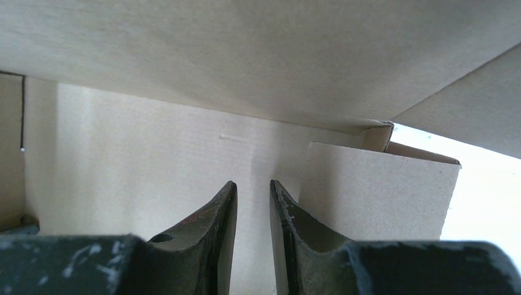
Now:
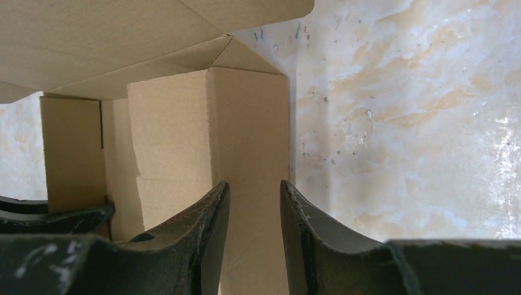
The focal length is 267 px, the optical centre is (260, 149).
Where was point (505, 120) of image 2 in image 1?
out of view
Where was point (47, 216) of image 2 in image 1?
out of view
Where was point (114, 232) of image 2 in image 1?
hidden
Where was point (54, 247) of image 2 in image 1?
on the gripper
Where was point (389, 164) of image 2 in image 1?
hidden
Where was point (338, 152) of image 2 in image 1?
hidden
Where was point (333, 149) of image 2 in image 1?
hidden
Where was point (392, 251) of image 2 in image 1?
on the gripper
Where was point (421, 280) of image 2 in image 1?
on the gripper
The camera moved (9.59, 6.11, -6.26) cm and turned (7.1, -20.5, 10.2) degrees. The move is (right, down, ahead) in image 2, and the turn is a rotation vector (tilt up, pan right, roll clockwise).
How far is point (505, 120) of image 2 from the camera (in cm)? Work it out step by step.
Same point in image 1: out of view, so can't triangulate
Estimated depth ≈ 13.6 cm
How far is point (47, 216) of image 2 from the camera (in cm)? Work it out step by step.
Same point in image 1: out of view, so can't triangulate
Estimated depth ≈ 26.2 cm
